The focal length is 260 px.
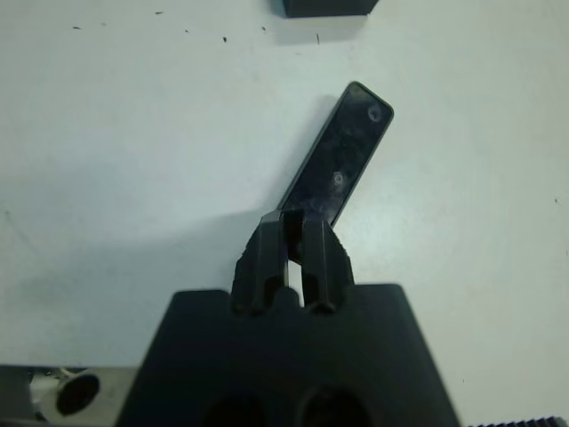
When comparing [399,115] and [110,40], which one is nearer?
[110,40]

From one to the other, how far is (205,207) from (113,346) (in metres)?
0.07

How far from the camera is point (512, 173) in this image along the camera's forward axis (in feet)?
0.55

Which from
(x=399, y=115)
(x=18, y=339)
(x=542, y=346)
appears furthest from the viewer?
(x=542, y=346)

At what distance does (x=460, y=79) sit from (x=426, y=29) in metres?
0.04

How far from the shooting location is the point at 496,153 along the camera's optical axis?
165mm

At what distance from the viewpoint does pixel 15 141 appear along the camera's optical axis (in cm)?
10.7

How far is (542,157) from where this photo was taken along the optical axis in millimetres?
174

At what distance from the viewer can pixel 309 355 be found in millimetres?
49

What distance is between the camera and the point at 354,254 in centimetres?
14.5

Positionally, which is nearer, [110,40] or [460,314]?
[110,40]

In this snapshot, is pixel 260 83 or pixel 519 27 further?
pixel 519 27

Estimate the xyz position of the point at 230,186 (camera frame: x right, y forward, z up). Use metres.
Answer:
(-0.031, 0.129, 0.020)

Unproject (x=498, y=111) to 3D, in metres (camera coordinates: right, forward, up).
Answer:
(0.130, 0.165, 0.074)

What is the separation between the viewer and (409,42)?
0.15 meters

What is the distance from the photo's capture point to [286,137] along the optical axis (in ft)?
0.45

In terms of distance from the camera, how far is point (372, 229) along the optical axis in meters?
0.15

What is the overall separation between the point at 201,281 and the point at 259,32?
126 millimetres

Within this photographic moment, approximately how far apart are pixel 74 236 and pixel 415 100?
186 millimetres

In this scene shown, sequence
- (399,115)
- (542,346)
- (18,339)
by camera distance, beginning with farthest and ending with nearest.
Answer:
(542,346) → (399,115) → (18,339)

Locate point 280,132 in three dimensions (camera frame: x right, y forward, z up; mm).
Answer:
(-7, 135, 49)

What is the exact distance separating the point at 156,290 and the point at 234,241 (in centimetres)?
4.1

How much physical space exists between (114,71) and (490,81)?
0.692ft
